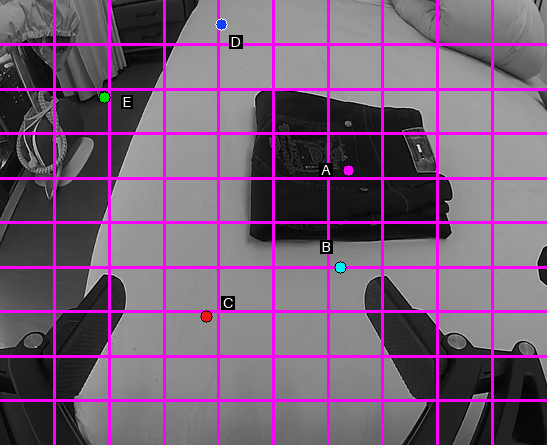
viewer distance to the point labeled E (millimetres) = 1614
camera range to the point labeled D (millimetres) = 664
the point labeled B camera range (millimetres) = 279
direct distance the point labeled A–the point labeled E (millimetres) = 1939
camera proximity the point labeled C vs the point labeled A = point labeled C
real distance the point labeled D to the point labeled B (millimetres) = 729
